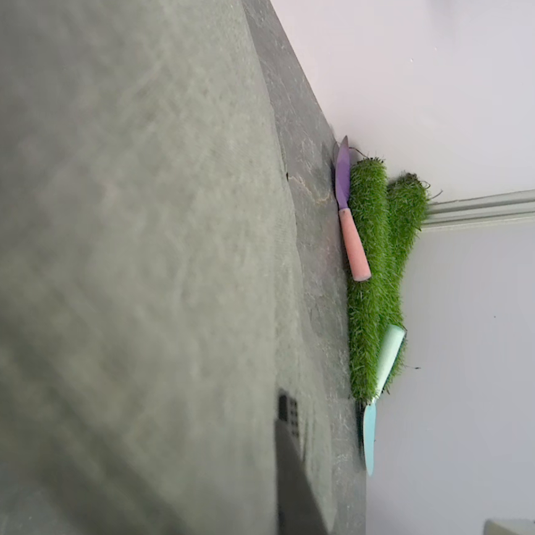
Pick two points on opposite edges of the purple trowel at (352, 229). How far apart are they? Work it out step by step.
Physical size ≈ 18.8 cm
Edge pixels: (338, 150), (361, 280)
Size in the image = sqrt((361 - 338)^2 + (280 - 150)^2) = 132 px
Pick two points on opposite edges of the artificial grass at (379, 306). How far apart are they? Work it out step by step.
Physical size ≈ 36.5 cm
Edge pixels: (372, 398), (389, 183)
Size in the image = sqrt((389 - 372)^2 + (398 - 183)^2) = 216 px
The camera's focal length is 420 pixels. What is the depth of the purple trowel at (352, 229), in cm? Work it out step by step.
Distance = focal length * physical size / size in the image = 420 * 18.8 / 132 = 59.8 cm
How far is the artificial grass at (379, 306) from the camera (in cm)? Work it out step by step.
Distance = focal length * physical size / size in the image = 420 * 36.5 / 216 = 71.0 cm
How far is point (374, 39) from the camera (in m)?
0.542
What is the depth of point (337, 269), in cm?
59.8
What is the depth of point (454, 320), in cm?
71.3
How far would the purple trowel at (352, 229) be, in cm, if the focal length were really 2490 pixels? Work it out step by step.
Distance = focal length * physical size / size in the image = 2490 * 18.8 / 132 = 354.6 cm
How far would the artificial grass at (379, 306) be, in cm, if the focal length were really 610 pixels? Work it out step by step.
Distance = focal length * physical size / size in the image = 610 * 36.5 / 216 = 103.1 cm
